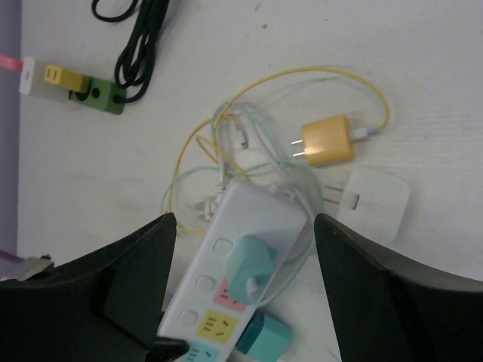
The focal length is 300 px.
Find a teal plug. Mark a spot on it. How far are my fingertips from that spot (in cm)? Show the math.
Where the fingertips would meet: at (244, 221), depth ≈ 14.9 cm
Teal plug: at (250, 268), depth ≈ 23.5 cm
Forward = object depth − fingertip depth = 23.5 − 14.9 = 8.6 cm
Right of the fingertips ≈ 0.4 cm
Down from the fingertips ≈ 4.7 cm
Distance = √(forward² + right² + down²) = √(8.6² + 0.4² + 4.7²) = 9.8 cm
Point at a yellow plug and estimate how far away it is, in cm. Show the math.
Position in the image: (57, 75)
Opposite edges: (63, 87), (69, 69)
Apparent size = √((69 − 63)² + (87 − 69)²) = 19 px
True size ≈ 2.7 cm
Depth = focal length × true size / apparent size = 300 × 2.7 / 19 = 42.6 cm
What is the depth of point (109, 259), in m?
0.09
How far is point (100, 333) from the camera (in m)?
0.07
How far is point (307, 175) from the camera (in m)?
0.31
